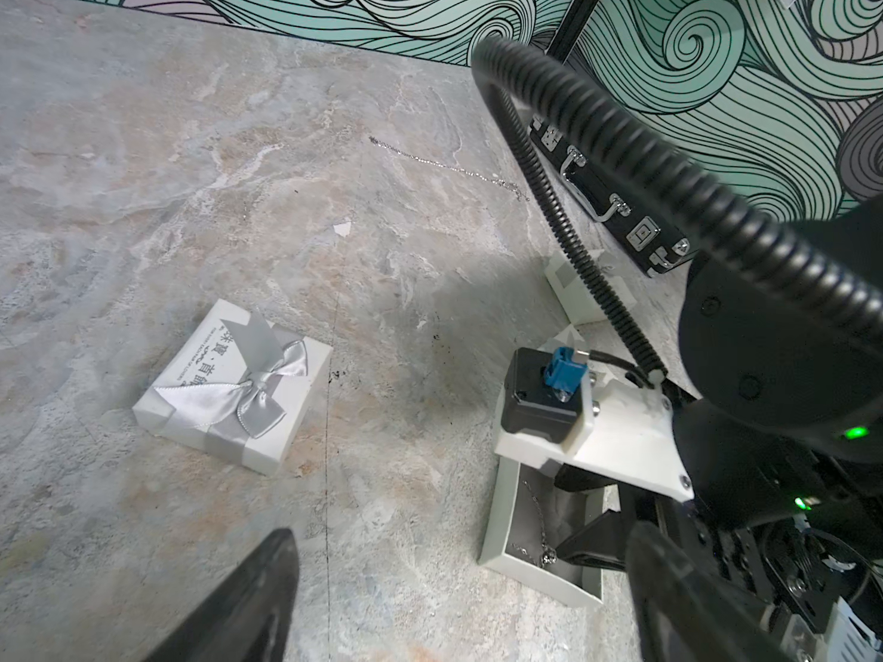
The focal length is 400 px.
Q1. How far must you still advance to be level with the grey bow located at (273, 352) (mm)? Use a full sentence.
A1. In the gripper's forward direction, the gap from the tips to the grey bow located at (273, 352) measures 134 millimeters.

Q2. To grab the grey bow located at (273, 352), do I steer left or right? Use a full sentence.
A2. Compared with the jaws, the grey bow located at (273, 352) is off to the left.

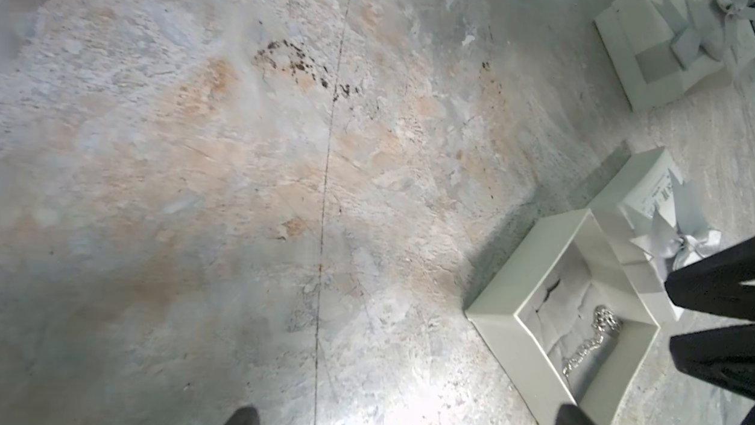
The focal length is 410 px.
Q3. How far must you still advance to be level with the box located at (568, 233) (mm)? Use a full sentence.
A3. In the gripper's forward direction, the gap from the tips to the box located at (568, 233) measures 109 millimeters.

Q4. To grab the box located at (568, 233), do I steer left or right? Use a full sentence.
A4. Compared with the jaws, the box located at (568, 233) is off to the right.

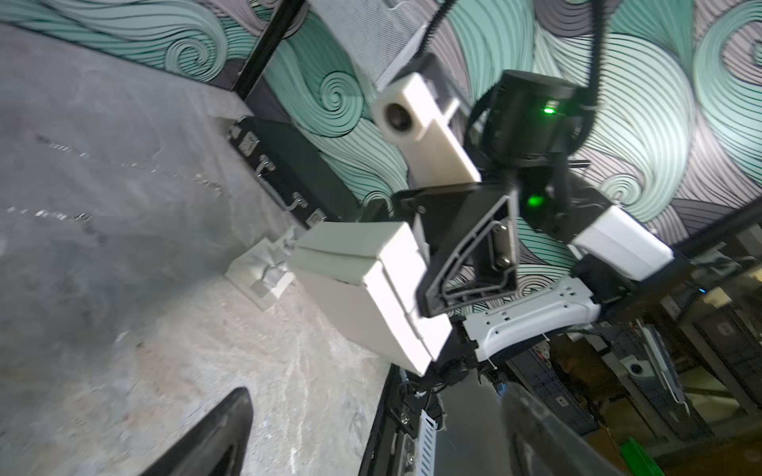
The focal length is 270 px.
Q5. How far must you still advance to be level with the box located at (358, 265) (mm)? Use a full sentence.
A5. In the gripper's forward direction, the gap from the tips to the box located at (358, 265) measures 50 millimeters.

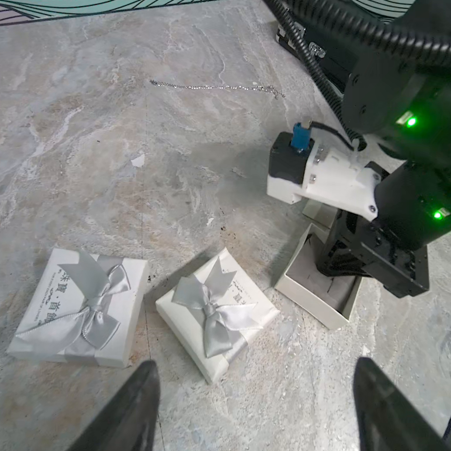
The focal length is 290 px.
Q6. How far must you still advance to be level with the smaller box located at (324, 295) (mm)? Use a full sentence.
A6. In the gripper's forward direction, the gap from the tips to the smaller box located at (324, 295) measures 154 millimeters.

